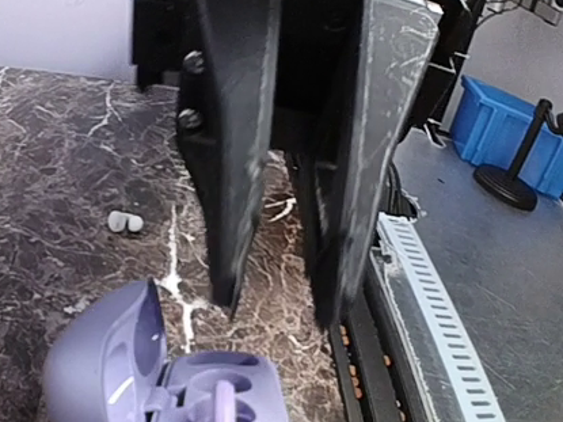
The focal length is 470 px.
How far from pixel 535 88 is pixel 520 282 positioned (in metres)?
0.721

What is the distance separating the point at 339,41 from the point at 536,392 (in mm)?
330

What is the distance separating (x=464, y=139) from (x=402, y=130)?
691mm

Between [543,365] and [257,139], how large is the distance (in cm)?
37.6

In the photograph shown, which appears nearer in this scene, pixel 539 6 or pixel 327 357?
pixel 327 357

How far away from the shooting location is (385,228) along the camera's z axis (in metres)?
0.464

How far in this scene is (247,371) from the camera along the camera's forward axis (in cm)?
9.5

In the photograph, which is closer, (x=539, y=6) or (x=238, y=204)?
(x=238, y=204)

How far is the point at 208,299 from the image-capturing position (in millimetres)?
315

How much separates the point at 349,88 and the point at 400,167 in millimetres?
528

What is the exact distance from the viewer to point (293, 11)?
0.377 ft

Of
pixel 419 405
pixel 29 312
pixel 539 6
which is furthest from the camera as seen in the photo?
pixel 539 6

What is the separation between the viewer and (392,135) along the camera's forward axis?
99 millimetres

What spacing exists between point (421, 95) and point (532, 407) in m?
0.282

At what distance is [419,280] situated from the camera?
403 millimetres

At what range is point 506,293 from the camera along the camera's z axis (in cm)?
42.5

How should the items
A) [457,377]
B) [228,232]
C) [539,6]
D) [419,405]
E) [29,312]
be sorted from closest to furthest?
[228,232] → [29,312] → [419,405] → [457,377] → [539,6]

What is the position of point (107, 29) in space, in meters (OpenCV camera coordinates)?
(-0.264, -0.290, 0.659)

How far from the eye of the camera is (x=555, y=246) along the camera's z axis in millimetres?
563

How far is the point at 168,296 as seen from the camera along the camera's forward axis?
1.002 feet

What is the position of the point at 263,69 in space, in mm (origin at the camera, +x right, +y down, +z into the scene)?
(-3, -30, 96)

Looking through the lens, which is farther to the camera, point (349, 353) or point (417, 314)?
point (417, 314)

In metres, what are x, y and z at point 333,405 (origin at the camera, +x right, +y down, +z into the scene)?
(0.034, 0.117, 0.267)
